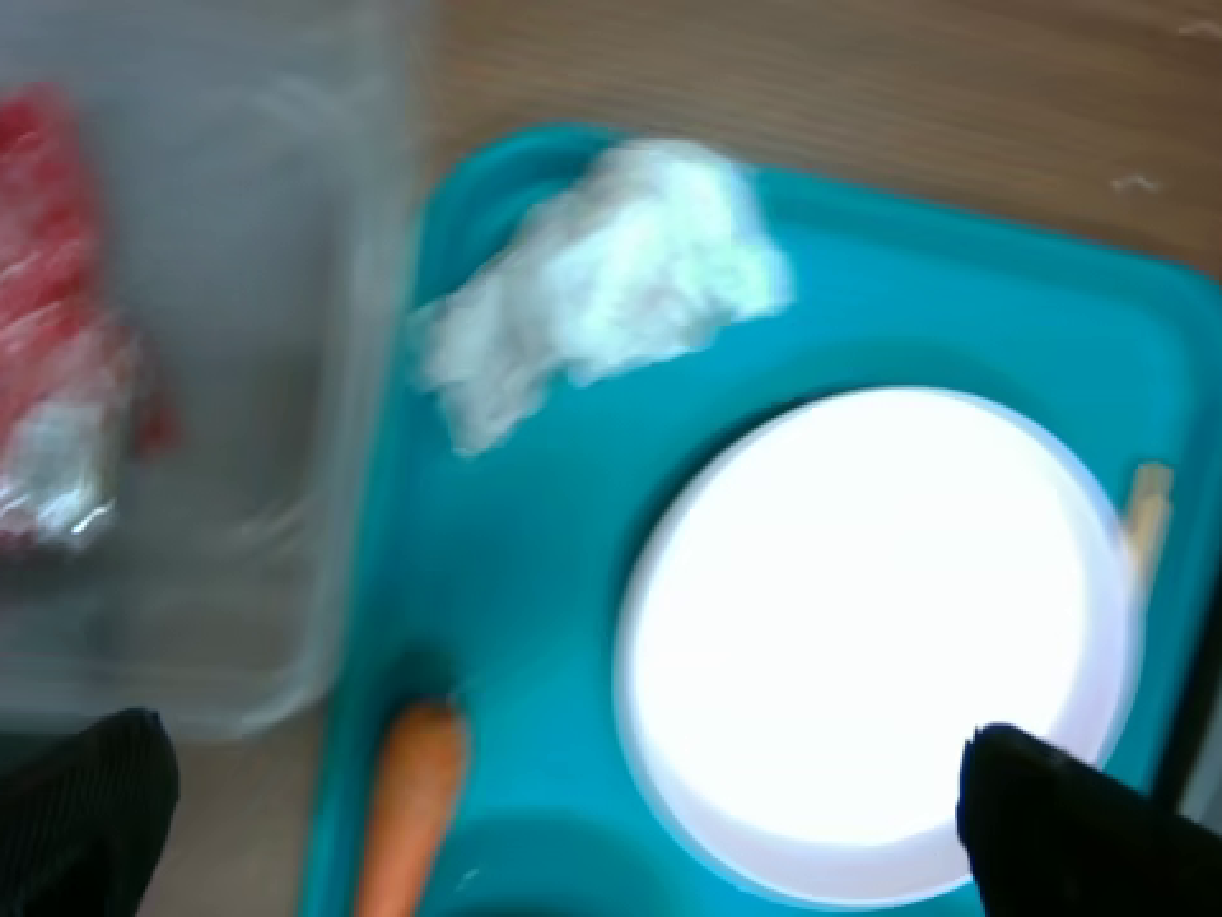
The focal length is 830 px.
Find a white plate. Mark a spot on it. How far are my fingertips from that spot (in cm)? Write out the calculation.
Where the fingertips would meet: pixel (561, 753), depth: about 9.5 cm
White plate: pixel (882, 597), depth: about 30.0 cm
Ahead = object depth - fingertip depth = 30.0 - 9.5 = 20.5 cm
Right of the fingertips: about 11.4 cm
Down from the fingertips: about 1.6 cm
Distance = sqrt(ahead^2 + right^2 + down^2) = sqrt(20.5^2 + 11.4^2 + 1.6^2) = 23.5 cm
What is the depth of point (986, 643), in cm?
30.5
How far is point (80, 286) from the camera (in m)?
0.236
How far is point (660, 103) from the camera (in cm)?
27.6
